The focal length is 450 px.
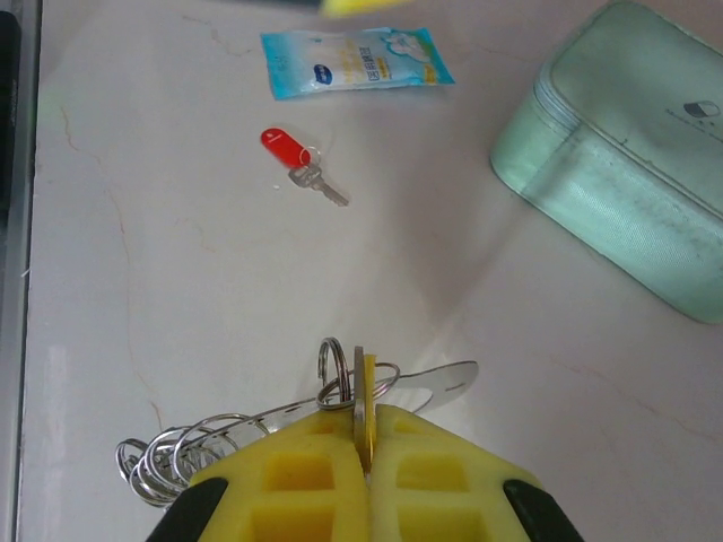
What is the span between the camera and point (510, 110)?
0.46m

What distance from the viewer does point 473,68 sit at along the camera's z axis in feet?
1.57

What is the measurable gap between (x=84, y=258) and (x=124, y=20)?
9.75 inches

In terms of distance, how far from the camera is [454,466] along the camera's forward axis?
0.07 m

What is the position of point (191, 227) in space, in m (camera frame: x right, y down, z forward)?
(-0.118, -0.030, 0.311)

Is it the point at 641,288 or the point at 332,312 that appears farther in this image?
the point at 641,288

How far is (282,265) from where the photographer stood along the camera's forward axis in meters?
0.31

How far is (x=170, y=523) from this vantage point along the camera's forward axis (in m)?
0.05

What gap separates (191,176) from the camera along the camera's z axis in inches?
13.06

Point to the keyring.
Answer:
[340, 374]

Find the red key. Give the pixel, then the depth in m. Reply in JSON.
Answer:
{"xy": [296, 158], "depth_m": 0.360}

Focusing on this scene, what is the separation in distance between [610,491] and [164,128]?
1.351ft

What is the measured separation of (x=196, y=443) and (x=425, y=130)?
1.050ft

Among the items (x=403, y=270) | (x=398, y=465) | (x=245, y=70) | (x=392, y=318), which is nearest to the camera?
(x=398, y=465)

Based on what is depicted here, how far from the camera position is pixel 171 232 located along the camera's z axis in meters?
0.31

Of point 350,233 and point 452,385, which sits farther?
point 350,233

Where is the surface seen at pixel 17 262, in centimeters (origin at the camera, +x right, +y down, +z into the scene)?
(-21.3, -0.5, 27.4)

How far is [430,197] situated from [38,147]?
29.7 centimetres

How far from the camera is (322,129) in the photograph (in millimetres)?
385
